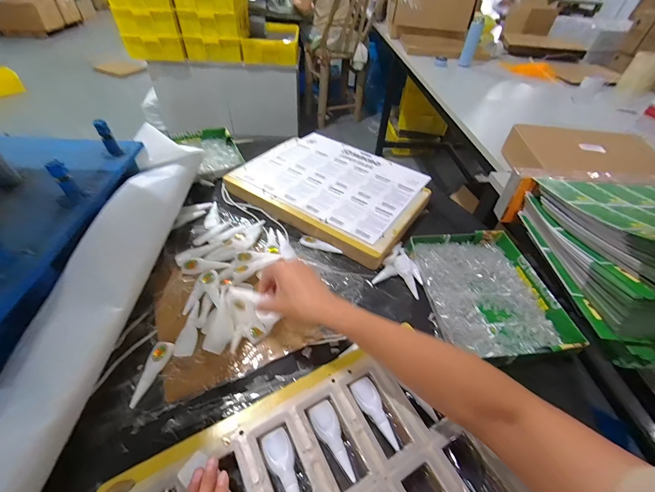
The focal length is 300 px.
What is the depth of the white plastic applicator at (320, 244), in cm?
60.3
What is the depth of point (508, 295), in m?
0.52
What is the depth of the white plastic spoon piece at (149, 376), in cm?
41.2
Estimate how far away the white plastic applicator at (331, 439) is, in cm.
35.5
